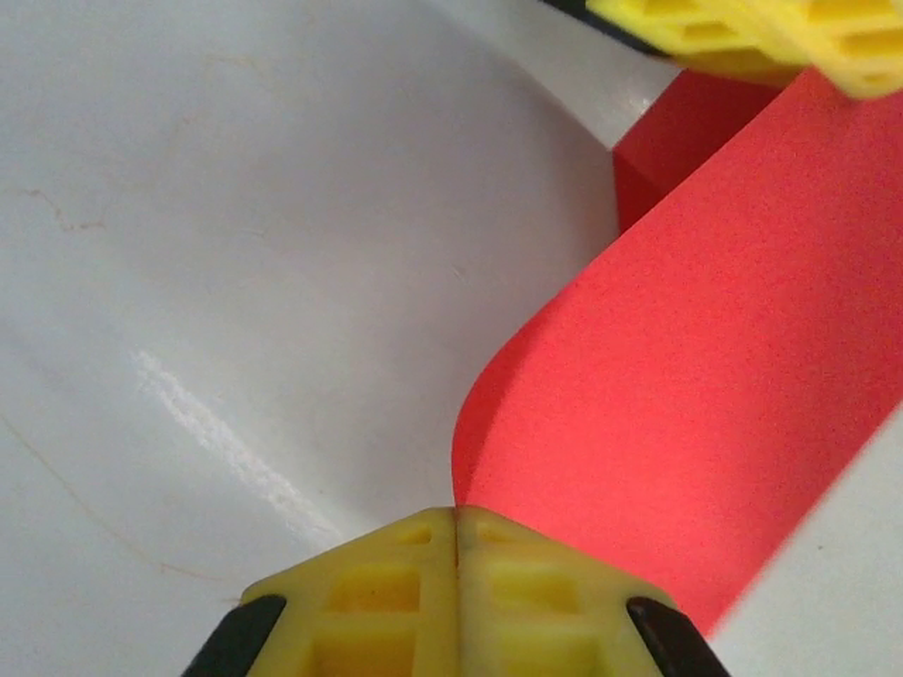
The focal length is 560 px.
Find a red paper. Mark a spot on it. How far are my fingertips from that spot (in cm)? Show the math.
Where the fingertips would meet: at (456, 536), depth ≈ 9.4 cm
Red paper: at (663, 423), depth ≈ 12.5 cm
Ahead = object depth - fingertip depth = 12.5 - 9.4 = 3.1 cm
Right of the fingertips ≈ 4.7 cm
Down from the fingertips ≈ -1.4 cm
Distance = √(ahead² + right² + down²) = √(3.1² + 4.7² + (-1.4)²) = 5.8 cm
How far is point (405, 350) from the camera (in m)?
0.147
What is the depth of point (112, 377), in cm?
14.8
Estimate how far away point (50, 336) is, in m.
0.148
